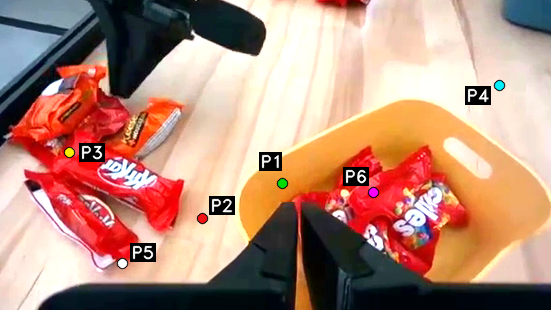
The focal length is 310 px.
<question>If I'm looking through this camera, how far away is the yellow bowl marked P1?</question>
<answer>18.6 cm.</answer>
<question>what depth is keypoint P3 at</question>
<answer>20.4 cm.</answer>
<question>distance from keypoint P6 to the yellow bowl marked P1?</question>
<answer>5.6 cm.</answer>
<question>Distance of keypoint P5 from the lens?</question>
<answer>18.9 cm.</answer>
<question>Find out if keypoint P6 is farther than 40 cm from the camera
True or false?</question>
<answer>False.</answer>
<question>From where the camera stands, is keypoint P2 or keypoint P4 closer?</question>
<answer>Keypoint P2.</answer>
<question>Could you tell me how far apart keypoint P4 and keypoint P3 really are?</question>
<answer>38.4 cm.</answer>
